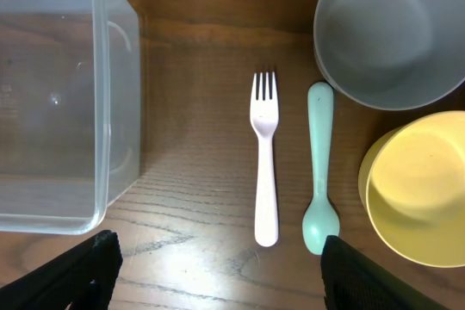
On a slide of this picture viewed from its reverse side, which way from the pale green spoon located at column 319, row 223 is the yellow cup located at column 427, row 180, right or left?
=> Left.
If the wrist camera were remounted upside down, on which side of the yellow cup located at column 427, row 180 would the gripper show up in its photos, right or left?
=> Right.
